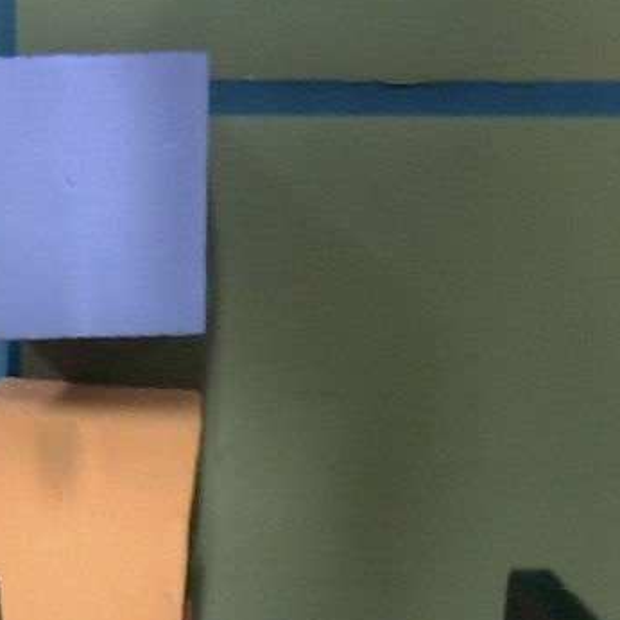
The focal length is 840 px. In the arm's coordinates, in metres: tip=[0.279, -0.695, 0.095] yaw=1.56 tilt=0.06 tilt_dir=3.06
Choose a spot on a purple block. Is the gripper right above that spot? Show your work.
Purple block: at (67, 156)
Where the gripper would land: (236, 474)
Error right in the image ≈ -0.036 m
Error up in the image ≈ 0.084 m
Image right, in the arm's axes = (cos(yaw), sin(yaw)) = (cos(1.56), sin(1.56)) = (0.011, 1.000)
Image up, in the arm's axes = (-sin(yaw), cos(yaw)) = (-1.000, 0.011)
Move = error right × image right + error up × image up = -0.036 × (0.011, 1.000) + 0.084 × (-1.000, 0.011) = (-0.084, -0.035) m
Goal = tip + move = (0.279, -0.695) + (-0.084, -0.035) = (0.195, -0.730) m
Distance to move = √((-0.084)² + (-0.035)²) = 0.091 m
Lined up (within 0.02 m)? 0.091 ≥ 0.02, so no
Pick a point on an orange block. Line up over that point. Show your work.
Orange block: at (72, 477)
Where the gripper would land: (236, 474)
Error right in the image ≈ -0.039 m
Error up in the image ≈ 0.014 m
Image right, in the arm's axes = (cos(yaw), sin(yaw)) = (cos(1.56), sin(1.56)) = (0.011, 1.000)
Image up, in the arm's axes = (-sin(yaw), cos(yaw)) = (-1.000, 0.011)
Move = error right × image right + error up × image up = -0.039 × (0.011, 1.000) + 0.014 × (-1.000, 0.011) = (-0.014, -0.039) m
Goal = tip + move = (0.279, -0.695) + (-0.014, -0.039) = (0.265, -0.734) m
Distance to move = √((-0.014)² + (-0.039)²) = 0.041 m
Lined up before the move (within 0.02 m)? 0.041 ≥ 0.02, so no
